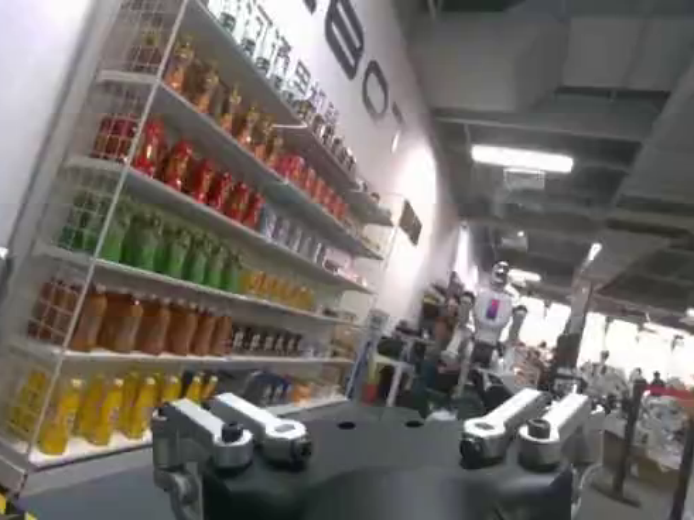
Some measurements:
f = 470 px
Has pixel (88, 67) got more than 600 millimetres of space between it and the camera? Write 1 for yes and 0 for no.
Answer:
1
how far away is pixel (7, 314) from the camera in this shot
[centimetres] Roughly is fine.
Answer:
I'd estimate 141 centimetres.
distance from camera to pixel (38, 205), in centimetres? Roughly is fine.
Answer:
Somewhere near 145 centimetres.
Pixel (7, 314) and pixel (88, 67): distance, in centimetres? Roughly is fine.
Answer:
I get 82 centimetres.
